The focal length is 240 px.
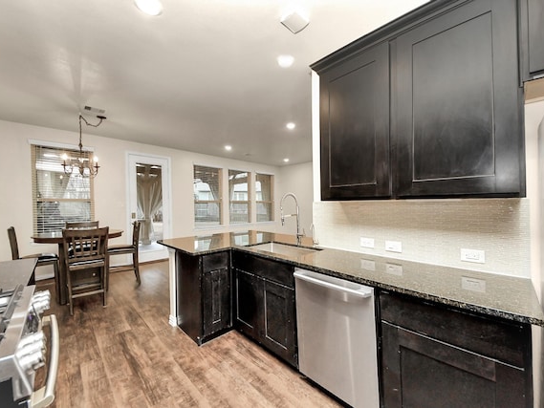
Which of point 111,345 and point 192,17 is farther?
point 111,345

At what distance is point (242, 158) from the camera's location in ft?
22.1

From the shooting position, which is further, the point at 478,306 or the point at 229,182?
the point at 229,182

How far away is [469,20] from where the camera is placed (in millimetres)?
1200

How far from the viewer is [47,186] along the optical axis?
168 inches

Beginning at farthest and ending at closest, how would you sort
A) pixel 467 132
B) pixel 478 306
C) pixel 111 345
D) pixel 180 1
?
pixel 111 345, pixel 180 1, pixel 467 132, pixel 478 306

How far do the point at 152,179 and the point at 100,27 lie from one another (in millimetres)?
3988

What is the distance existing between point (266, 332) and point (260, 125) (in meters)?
3.05

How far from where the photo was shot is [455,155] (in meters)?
1.24

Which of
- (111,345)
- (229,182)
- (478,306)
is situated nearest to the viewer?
(478,306)

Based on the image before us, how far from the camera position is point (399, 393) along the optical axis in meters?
1.24

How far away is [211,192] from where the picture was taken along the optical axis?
6.58 meters

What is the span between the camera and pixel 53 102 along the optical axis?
3123 millimetres

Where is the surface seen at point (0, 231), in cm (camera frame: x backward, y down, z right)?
(-383, 41, -404)

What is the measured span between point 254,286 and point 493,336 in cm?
162

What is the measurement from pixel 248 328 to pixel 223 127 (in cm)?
309

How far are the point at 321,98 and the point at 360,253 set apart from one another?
130 cm

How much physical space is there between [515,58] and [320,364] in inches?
78.4

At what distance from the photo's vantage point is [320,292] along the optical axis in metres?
1.59

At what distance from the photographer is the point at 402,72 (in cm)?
146

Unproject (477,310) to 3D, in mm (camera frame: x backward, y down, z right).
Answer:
(-973, 438, 850)

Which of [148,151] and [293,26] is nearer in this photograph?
[293,26]

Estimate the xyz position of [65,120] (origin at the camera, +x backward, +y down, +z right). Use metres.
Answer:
(-3.82, -1.25, -3.10)
